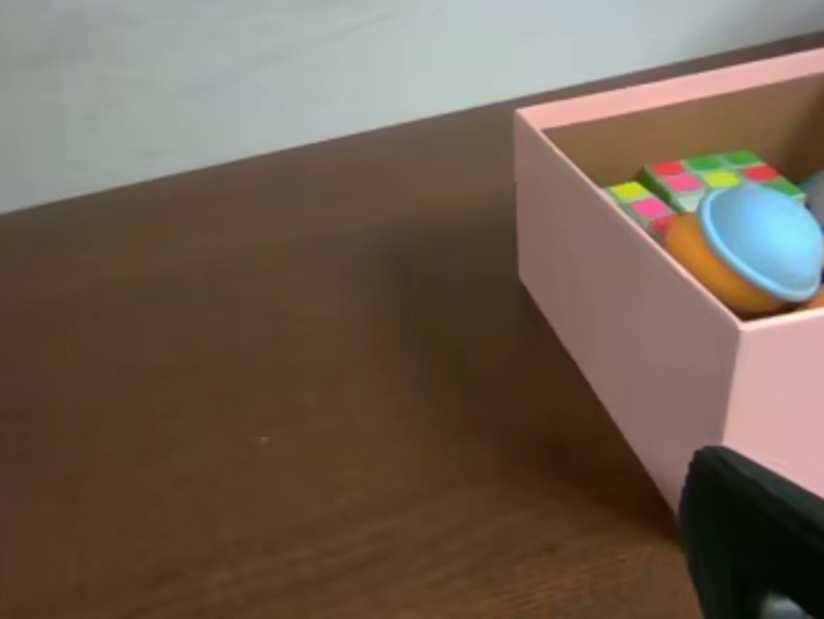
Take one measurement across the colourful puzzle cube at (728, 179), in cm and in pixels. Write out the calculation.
True size ~ 6.2 cm
Edge pixels: (648, 188), (777, 175)
Size in pixels = sqrt((777 - 648)**2 + (188 - 175)**2) = 130 px
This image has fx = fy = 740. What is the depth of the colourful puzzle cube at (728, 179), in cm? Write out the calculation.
Distance = focal length * true size / size in pixels = 740 * 6.2 / 130 = 35.3 cm
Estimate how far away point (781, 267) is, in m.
0.278
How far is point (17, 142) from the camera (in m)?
0.585
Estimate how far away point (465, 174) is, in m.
0.548
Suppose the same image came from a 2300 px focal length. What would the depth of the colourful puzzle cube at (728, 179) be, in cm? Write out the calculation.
Distance = focal length * true size / size in pixels = 2300 * 6.2 / 130 = 109.7 cm
